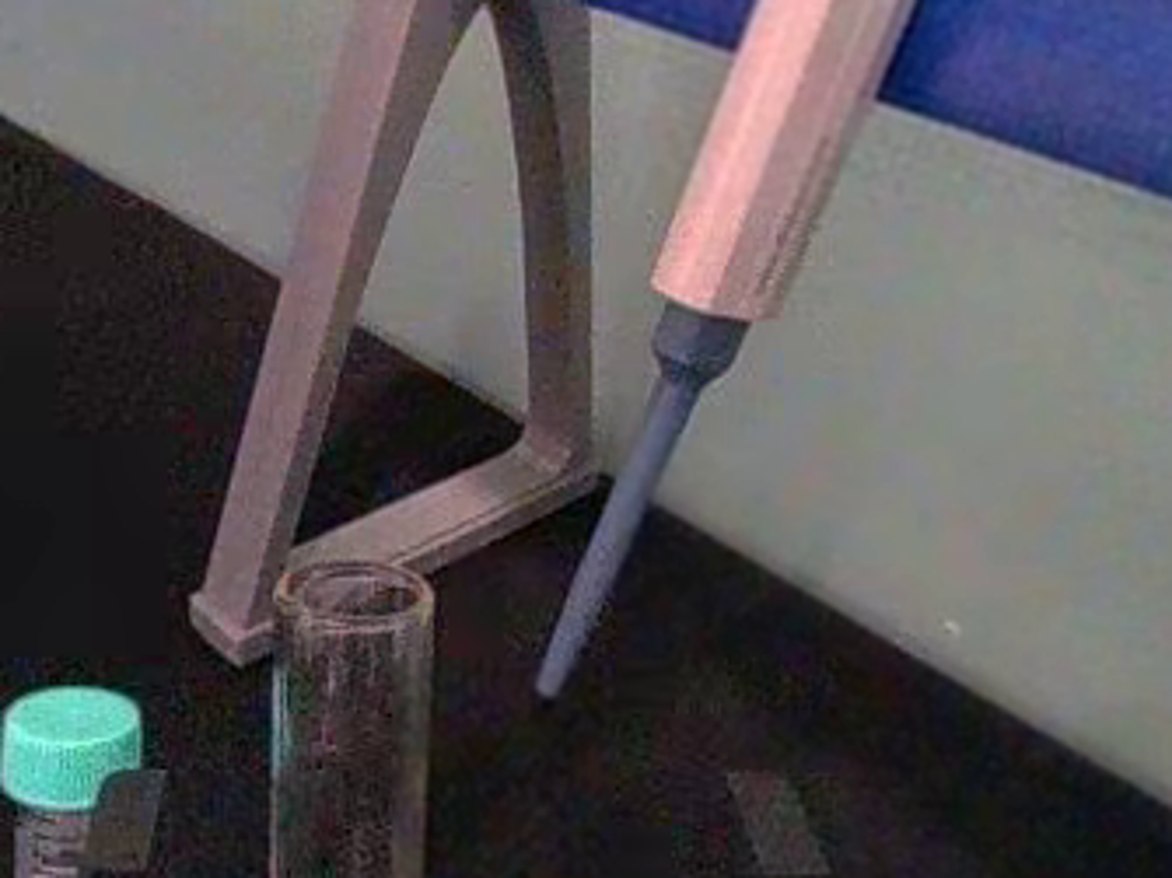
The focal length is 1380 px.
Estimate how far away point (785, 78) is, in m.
0.246
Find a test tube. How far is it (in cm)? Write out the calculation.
Pixel: (351, 802)
Edges: (271, 837), (424, 843)
Span in pixels = sqrt((424 - 271)^2 + (843 - 837)^2) = 153 px
Actual span ≈ 1.8 cm
Distance from the camera = focal length * actual span / span in pixels = 1380 * 1.8 / 153 = 16.2 cm
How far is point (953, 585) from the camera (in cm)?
42.9
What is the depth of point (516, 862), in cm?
35.7
